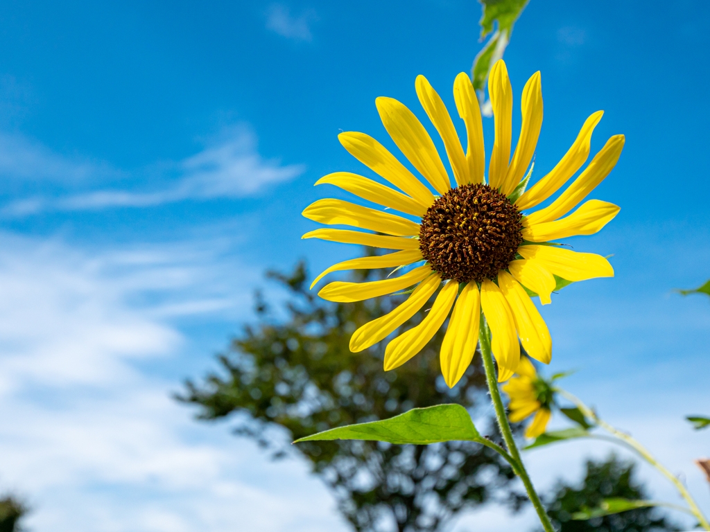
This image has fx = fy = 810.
Where along the depth axis is the pollen-covered disc florets seen at [471, 233], counting from the camera? Answer in inches.

10.2

Tell me the width of the sunflower seen at [467, 225] in the real world. Answer in inches.

4.1

How wide must the gripper open to fit around the pollen-covered disc florets seen at [471, 233]? Answer in inches.

1.2

how long is the thing, the yellow petal seen at [501, 122]
Answer in inches.

1.6

